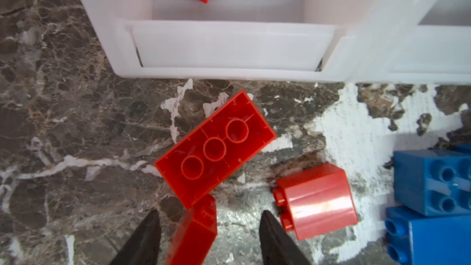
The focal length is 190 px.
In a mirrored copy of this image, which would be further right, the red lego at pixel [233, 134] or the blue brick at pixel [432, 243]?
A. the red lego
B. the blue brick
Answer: A. the red lego
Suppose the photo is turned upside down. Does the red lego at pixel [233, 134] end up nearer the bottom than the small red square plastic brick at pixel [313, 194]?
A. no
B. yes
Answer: B. yes
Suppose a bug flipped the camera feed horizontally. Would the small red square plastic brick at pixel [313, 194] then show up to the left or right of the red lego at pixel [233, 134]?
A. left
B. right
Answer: A. left
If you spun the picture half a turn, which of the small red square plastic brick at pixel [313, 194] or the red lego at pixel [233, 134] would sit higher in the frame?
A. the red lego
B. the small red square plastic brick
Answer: B. the small red square plastic brick
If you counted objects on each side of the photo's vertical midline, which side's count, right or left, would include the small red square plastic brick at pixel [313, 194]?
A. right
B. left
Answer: A. right
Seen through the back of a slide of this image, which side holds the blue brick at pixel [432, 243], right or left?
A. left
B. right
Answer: A. left
